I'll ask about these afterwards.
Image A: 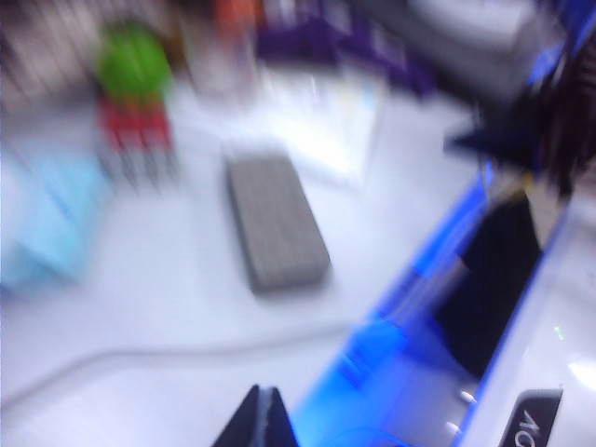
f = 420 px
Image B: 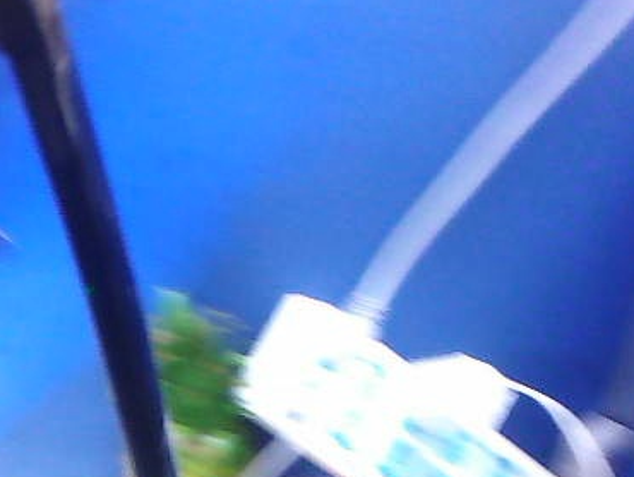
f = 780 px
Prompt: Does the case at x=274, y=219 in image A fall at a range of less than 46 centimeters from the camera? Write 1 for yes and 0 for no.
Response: 1

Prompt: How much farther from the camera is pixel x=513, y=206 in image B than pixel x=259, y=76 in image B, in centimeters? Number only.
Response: 7.8

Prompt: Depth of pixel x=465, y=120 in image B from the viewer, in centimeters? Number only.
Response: 54.6

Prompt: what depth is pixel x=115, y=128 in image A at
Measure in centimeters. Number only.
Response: 36.0

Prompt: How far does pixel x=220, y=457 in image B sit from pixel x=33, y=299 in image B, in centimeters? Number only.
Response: 17.5

